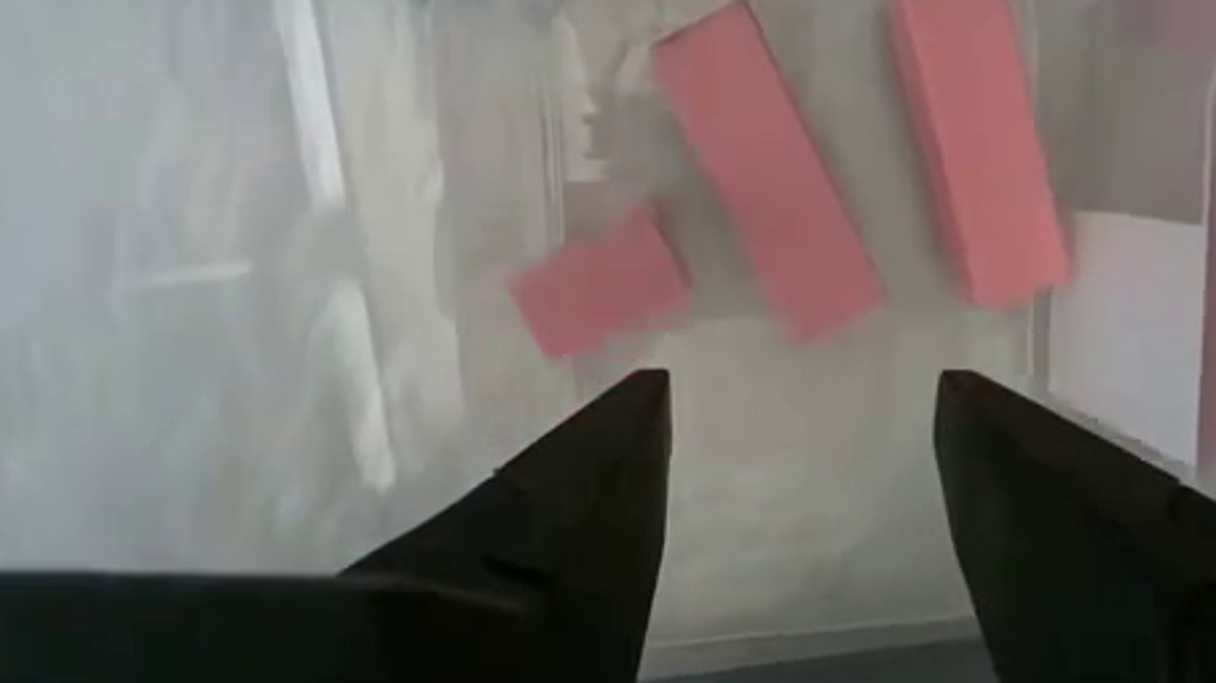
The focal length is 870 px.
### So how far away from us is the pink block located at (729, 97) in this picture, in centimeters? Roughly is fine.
19 cm.

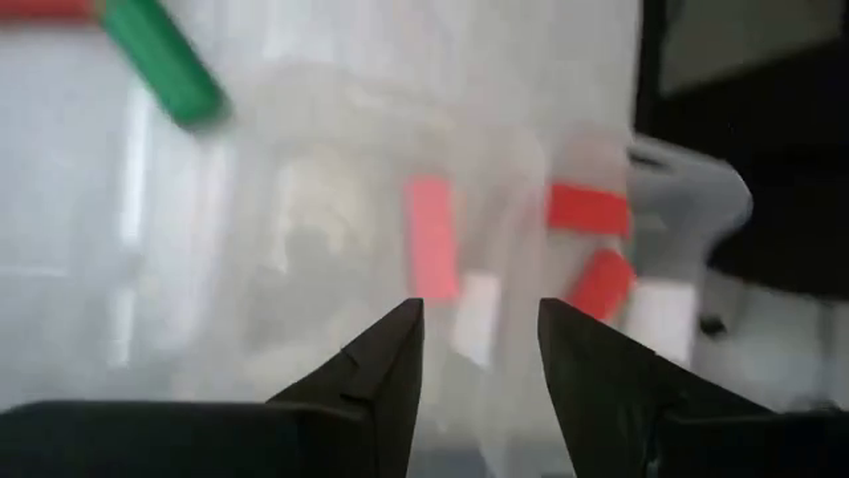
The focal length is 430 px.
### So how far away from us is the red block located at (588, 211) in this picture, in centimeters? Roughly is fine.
30 cm.

